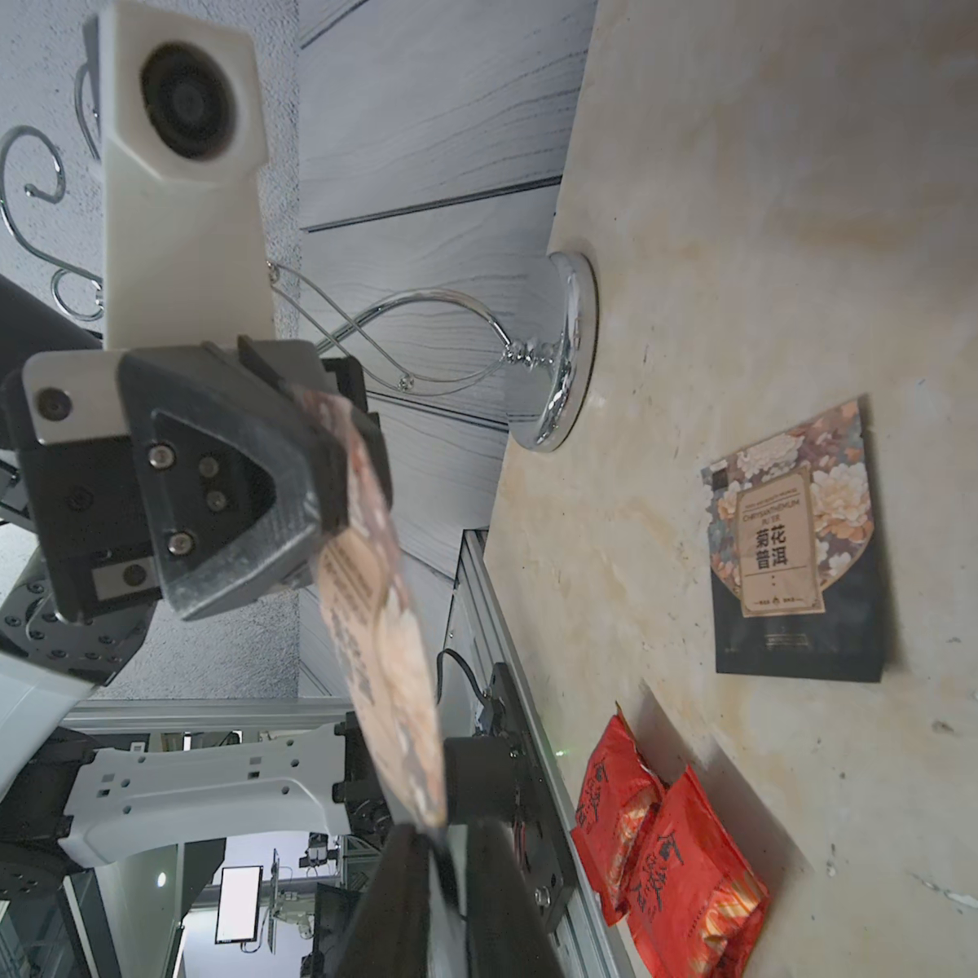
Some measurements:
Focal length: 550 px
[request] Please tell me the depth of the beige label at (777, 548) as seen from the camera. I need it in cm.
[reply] 21.6 cm.
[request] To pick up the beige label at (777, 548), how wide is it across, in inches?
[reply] 1.3 in.
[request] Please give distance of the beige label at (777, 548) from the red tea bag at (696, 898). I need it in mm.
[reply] 136 mm.
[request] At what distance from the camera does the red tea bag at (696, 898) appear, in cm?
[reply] 22.3 cm.
